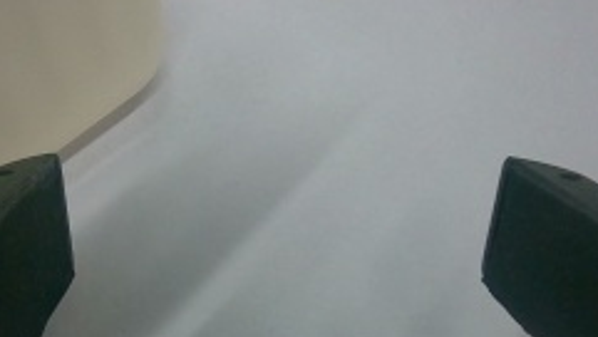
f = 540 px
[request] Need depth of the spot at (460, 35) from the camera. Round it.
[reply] approx. 8 in
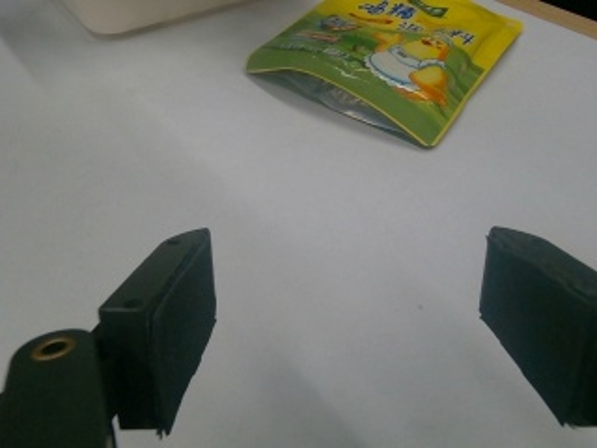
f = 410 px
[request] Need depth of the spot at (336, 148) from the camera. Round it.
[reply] approx. 9 in
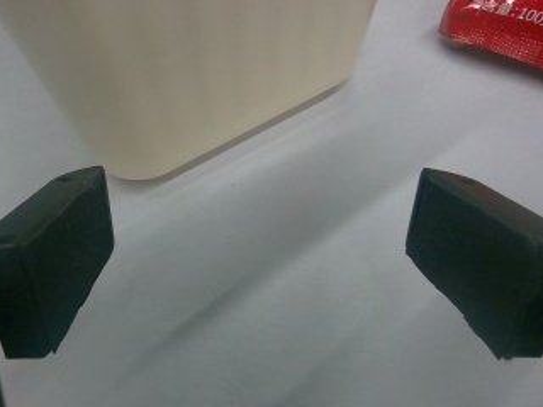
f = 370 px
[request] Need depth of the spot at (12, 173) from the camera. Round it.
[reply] approx. 6 in
